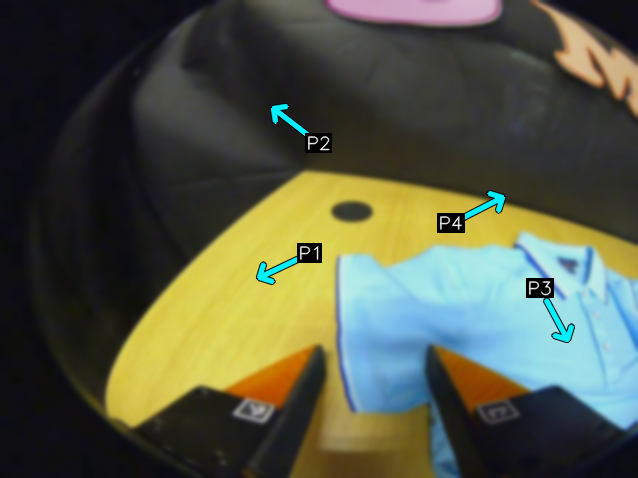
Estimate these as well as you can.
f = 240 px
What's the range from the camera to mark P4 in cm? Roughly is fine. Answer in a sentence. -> The scene depth at mark P4 is 30 cm.
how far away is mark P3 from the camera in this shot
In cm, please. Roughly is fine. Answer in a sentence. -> The distance from the camera to mark P3 is 10 cm.
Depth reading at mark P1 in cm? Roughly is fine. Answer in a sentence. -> From the viewpoint of this photo, mark P1 is 21 cm away.
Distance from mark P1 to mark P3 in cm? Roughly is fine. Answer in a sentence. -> A string stretched from mark P3 to mark P1 would measure 31 cm.
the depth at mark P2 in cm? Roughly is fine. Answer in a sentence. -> Seen from the camera, mark P2 lies at a depth of 35 cm.
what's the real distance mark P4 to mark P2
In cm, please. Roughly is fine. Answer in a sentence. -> From mark P4 to mark P2 it is 43 cm.
